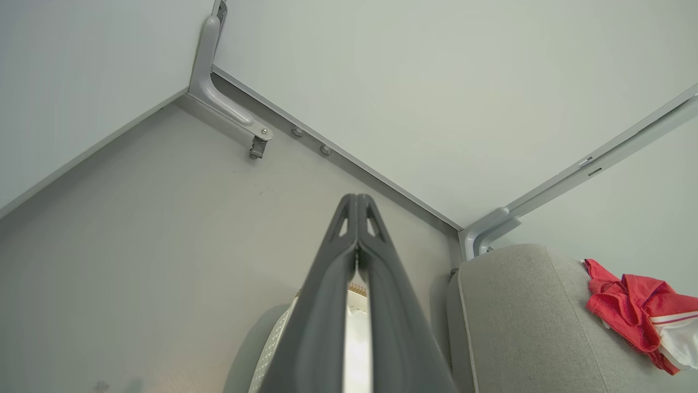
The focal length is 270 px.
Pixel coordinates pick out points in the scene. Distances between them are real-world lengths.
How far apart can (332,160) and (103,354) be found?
738 millimetres

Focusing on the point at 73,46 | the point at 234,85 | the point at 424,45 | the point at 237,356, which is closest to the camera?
the point at 73,46

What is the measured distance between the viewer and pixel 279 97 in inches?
29.30

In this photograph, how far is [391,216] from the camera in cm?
91.0

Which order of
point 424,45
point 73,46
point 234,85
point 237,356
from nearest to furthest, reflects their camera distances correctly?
point 73,46 < point 237,356 < point 424,45 < point 234,85

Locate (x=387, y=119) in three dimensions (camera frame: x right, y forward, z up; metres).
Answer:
(0.104, 0.741, 0.246)

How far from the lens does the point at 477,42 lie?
589mm

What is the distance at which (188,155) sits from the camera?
0.614 meters

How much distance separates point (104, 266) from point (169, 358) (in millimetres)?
184

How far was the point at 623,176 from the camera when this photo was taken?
74.0 centimetres

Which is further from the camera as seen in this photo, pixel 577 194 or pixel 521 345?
pixel 577 194

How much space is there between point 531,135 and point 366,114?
45.6cm

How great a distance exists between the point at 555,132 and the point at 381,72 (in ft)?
1.621

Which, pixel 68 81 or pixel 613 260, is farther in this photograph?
pixel 613 260

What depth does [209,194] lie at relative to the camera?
59.0cm

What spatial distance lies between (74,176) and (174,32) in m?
0.317

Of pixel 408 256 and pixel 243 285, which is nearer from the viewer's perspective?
pixel 243 285

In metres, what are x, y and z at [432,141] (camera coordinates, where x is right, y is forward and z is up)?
(0.236, 0.766, 0.191)

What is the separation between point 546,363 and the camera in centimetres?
45.8

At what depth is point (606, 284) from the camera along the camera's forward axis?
0.527 meters

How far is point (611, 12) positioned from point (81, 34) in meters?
0.901

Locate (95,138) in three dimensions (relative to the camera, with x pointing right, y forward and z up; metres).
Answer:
(-0.417, 0.408, 0.113)

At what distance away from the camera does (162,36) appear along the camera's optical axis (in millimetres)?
424
